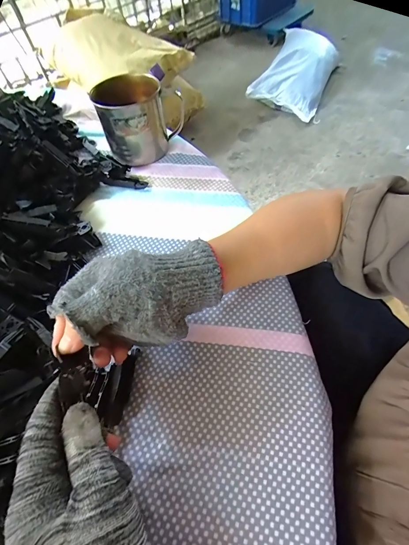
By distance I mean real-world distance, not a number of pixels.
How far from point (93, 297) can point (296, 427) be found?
187 mm

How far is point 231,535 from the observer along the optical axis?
0.202 meters

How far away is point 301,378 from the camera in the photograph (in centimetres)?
25.5

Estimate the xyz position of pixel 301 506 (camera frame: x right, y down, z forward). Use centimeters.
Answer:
(6.9, 16.7, 20.8)

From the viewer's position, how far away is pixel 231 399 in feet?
0.821

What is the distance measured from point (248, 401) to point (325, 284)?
15.4cm

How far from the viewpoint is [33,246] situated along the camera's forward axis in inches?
12.86

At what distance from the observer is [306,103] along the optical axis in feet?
6.455

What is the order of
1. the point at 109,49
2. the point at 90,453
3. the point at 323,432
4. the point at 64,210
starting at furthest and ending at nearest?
the point at 109,49 → the point at 64,210 → the point at 323,432 → the point at 90,453

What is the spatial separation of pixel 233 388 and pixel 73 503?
0.460 ft

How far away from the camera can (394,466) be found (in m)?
0.236

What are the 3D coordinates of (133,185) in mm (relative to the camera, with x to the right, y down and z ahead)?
(-98, -120, 402)

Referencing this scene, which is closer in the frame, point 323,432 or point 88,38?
point 323,432

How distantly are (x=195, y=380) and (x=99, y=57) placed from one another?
176.6 centimetres

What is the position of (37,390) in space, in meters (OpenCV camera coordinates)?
(-0.132, 0.093, 0.231)

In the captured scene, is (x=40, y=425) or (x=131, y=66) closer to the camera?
(x=40, y=425)

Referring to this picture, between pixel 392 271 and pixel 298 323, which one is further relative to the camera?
pixel 298 323

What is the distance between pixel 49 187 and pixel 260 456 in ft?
1.205

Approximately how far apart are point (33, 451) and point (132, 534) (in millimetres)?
69

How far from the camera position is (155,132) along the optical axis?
0.417 meters

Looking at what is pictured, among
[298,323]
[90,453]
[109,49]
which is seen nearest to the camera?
[90,453]

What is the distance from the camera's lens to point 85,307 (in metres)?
0.192

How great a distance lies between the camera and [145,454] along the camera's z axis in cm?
23.1
